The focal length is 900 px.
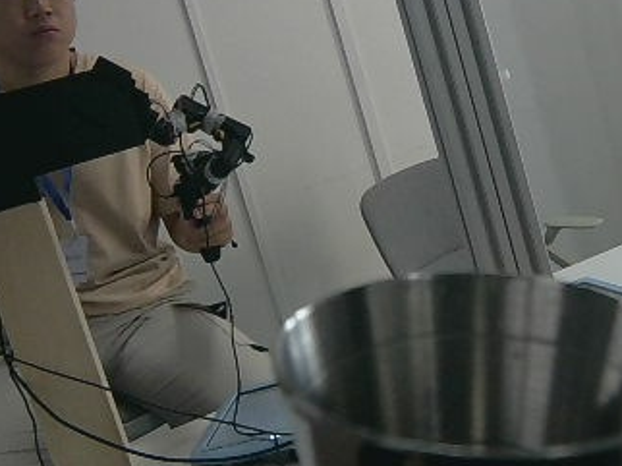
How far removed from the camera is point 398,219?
90.47 inches

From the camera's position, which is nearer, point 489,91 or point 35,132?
point 489,91

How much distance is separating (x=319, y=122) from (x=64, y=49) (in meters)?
1.20

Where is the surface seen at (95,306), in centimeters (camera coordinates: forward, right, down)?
(169.4, -38.8, 13.0)

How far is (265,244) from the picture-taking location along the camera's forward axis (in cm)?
270.4

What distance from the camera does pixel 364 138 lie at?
2.75 metres

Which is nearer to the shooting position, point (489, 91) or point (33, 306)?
point (489, 91)

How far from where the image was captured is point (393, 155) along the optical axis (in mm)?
2780

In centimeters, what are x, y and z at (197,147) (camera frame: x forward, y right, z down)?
(137.5, -17.0, -12.9)

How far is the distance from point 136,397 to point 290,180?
1.17 m

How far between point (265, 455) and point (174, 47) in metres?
1.66

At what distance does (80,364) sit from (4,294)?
5.42 inches

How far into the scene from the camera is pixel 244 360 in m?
1.59

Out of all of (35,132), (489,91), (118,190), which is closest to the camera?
(489,91)

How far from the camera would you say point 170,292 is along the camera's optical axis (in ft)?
5.77

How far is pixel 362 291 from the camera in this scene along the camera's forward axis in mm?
325

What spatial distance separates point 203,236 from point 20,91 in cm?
48.0

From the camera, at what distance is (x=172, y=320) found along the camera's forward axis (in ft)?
5.51

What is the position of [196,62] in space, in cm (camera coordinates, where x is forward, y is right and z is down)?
(259.2, -33.0, -49.0)

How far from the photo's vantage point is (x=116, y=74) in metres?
1.25

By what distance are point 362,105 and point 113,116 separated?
1.56m

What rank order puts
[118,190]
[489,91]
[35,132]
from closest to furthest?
[489,91]
[35,132]
[118,190]
